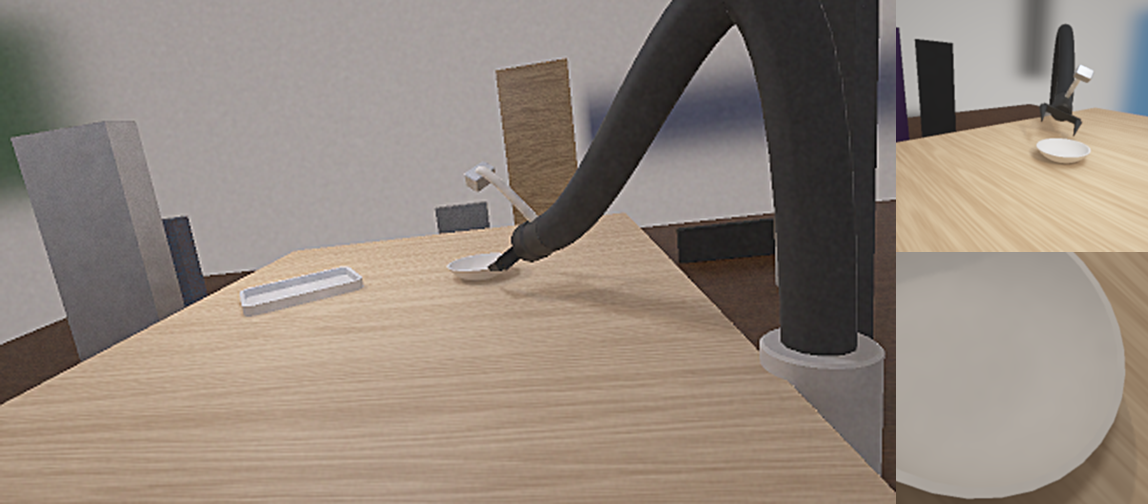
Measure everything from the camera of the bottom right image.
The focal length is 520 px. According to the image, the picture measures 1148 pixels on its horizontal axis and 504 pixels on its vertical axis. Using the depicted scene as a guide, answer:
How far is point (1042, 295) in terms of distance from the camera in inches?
8.11

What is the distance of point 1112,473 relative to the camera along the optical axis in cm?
19.6

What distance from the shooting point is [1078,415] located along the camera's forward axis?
0.598ft

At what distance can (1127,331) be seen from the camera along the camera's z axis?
230 millimetres

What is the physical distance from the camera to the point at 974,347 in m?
0.193
